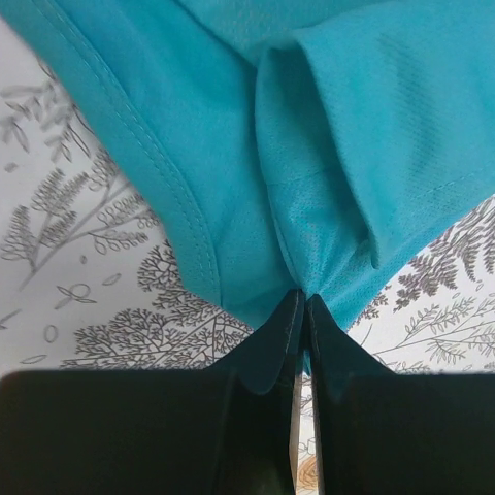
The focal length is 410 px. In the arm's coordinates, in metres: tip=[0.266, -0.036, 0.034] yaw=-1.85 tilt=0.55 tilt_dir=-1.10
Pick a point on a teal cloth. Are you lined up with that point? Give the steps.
Teal cloth: pixel (302, 139)
Where the gripper would land: (292, 284)
Error right in the image ≈ 0.006 m
Error up in the image ≈ 0.055 m
Image right, in the arm's axes = (cos(yaw), sin(yaw)) = (cos(-1.85), sin(-1.85)) = (-0.276, -0.961)
Image up, in the arm's axes = (-sin(yaw), cos(yaw)) = (0.961, -0.276)
Move = error right * image right + error up * image up = 0.006 * (-0.276, -0.961) + 0.055 * (0.961, -0.276) = (0.051, -0.021) m
New position = tip + move = (0.266, -0.036) + (0.051, -0.021) = (0.317, -0.057) m
Distance to move = sqrt(0.051^2 + (-0.021)^2) = 0.055 m
Lined up (within 0.02 m)? 0.055 >= 0.02, so no
